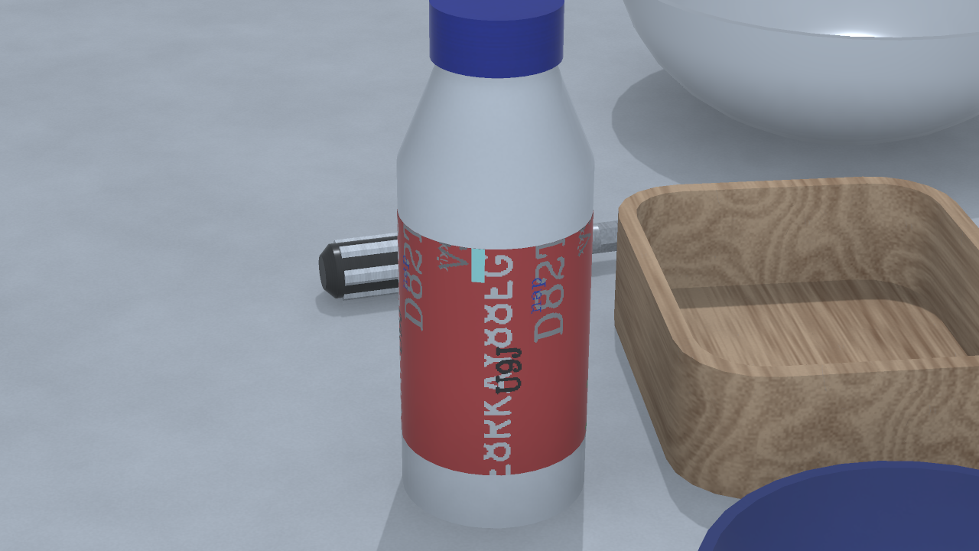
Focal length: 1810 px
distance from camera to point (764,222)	0.54 m
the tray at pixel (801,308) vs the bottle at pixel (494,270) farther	The tray
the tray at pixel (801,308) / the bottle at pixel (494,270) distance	0.16 m
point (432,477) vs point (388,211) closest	Point (432,477)
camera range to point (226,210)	0.60 m
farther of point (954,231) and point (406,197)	Point (954,231)
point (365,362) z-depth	0.51 m
